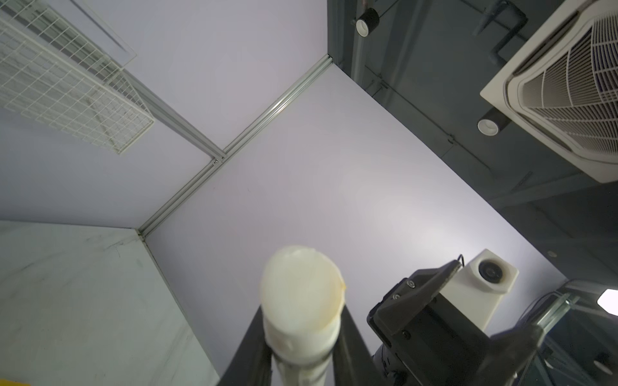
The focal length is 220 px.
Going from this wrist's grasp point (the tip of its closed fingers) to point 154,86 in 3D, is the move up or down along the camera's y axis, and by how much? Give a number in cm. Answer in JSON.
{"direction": "up", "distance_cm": 27.4}

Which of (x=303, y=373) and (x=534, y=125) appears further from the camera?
(x=534, y=125)

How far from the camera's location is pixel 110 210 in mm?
664

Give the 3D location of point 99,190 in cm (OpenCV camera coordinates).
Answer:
(-55.7, 0.1, 59.2)

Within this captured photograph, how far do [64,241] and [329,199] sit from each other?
0.720m

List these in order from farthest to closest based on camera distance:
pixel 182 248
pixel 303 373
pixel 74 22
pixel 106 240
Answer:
pixel 182 248 > pixel 106 240 > pixel 74 22 > pixel 303 373

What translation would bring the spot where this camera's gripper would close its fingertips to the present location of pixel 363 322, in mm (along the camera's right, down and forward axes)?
(184, 332, 575)

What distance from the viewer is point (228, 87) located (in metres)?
0.647

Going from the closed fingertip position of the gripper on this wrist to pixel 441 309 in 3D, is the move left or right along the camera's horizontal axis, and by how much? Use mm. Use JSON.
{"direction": "right", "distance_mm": 128}

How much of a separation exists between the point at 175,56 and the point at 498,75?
2.056 metres

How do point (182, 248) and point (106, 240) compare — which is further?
point (182, 248)

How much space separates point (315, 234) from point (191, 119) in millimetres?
511

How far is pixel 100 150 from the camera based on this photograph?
0.520 meters

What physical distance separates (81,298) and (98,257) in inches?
4.96

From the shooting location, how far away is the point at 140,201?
725 millimetres

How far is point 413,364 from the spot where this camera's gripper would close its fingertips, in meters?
0.146

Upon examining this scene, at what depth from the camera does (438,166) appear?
0.737 m

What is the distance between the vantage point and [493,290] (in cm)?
20.9

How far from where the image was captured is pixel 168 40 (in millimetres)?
455

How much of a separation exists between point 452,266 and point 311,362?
14.3cm

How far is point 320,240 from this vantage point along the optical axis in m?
0.739

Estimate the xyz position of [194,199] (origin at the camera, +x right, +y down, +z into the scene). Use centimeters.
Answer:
(-42.2, 3.4, 83.6)

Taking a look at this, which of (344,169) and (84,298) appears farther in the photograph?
(344,169)

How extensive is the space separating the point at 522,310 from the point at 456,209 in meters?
0.311

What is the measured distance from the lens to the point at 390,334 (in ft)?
0.611

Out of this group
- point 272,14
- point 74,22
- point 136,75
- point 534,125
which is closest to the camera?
point 74,22

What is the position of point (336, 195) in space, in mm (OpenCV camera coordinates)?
(113, 16, 766)
